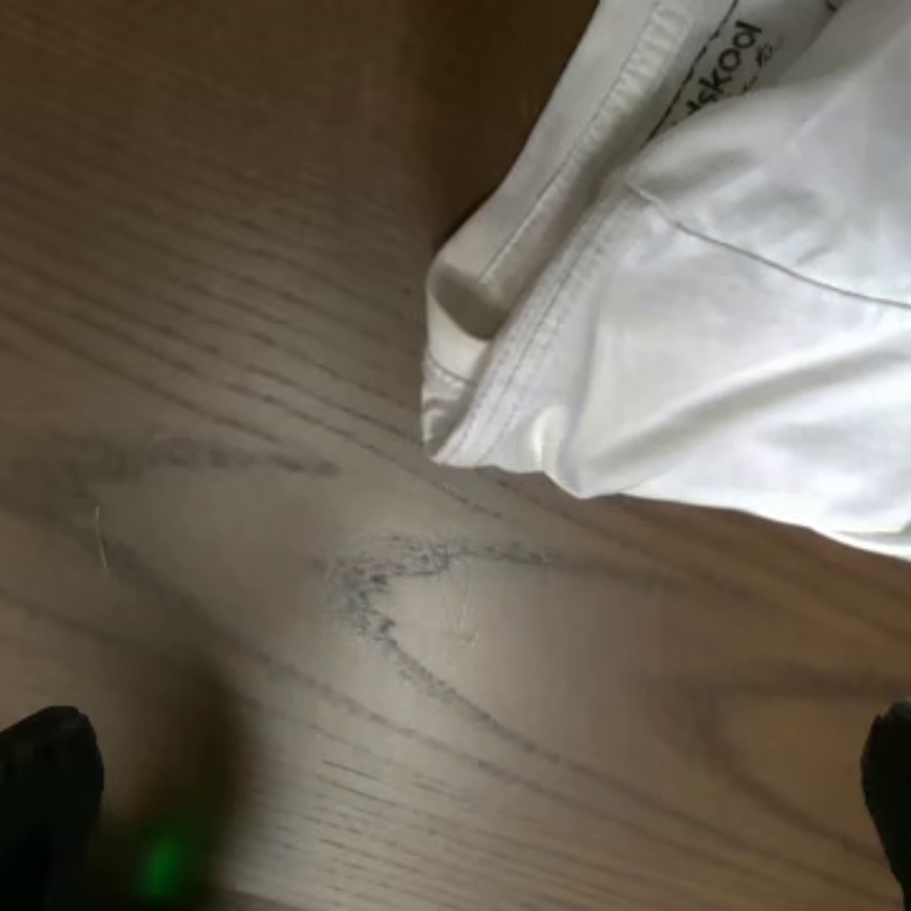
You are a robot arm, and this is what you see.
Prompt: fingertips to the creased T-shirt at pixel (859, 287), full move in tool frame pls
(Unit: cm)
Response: 9 centimeters right / 2 centimeters up / 12 centimeters forward

